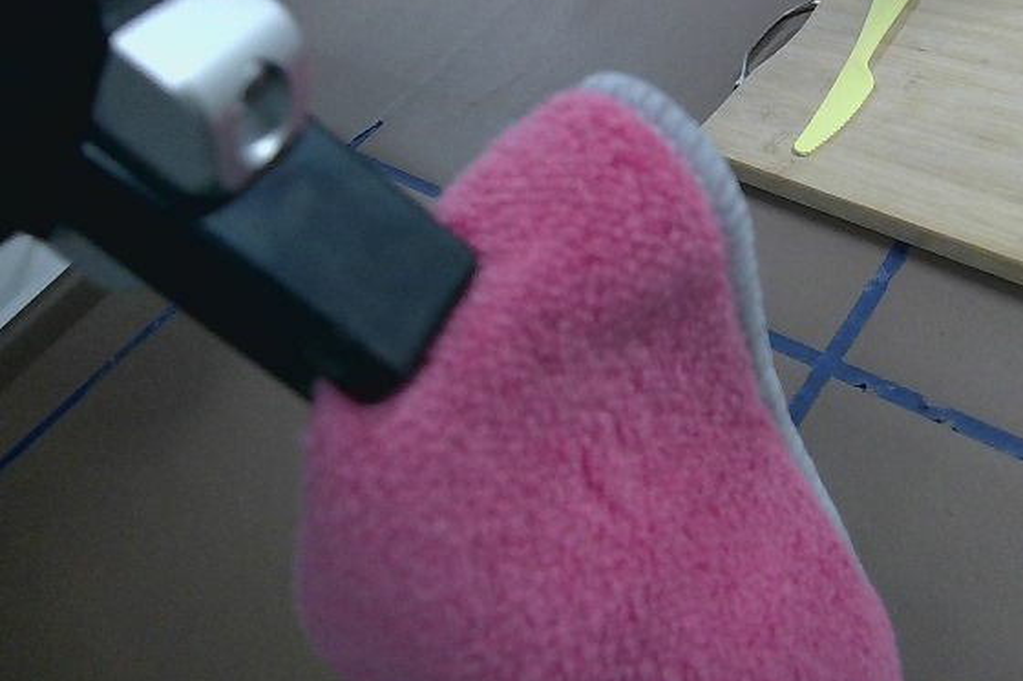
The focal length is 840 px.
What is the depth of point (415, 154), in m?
0.615
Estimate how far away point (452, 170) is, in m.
0.594
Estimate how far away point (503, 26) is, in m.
0.692
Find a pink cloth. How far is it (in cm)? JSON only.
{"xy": [521, 546], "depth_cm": 12.3}
